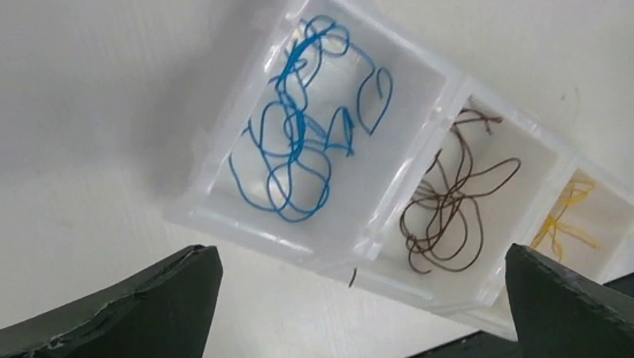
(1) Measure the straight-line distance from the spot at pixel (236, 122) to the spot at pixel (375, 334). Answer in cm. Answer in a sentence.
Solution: Measured in 3D, the distance from the spot at pixel (236, 122) to the spot at pixel (375, 334) is 27.2 centimeters.
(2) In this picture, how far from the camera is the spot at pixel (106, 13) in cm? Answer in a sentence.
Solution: From the viewpoint of this photo, the spot at pixel (106, 13) is 32.7 centimeters away.
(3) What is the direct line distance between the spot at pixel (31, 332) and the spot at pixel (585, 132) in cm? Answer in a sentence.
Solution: Going straight from the spot at pixel (31, 332) to the spot at pixel (585, 132) covers 49.8 centimeters.
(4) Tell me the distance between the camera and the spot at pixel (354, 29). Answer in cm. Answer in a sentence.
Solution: The camera is separated from the spot at pixel (354, 29) by 31.3 centimeters.
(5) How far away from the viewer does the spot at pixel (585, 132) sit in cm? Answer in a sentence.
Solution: From where the picture was taken, the spot at pixel (585, 132) is about 46.4 centimeters away.
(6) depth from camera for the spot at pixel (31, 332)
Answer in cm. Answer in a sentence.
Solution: The picture puts the spot at pixel (31, 332) at a depth of 8.4 centimeters.
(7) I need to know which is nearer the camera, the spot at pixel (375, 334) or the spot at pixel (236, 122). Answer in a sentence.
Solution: The spot at pixel (375, 334) and the spot at pixel (236, 122) differ in depth, and the closer of them is the spot at pixel (236, 122).
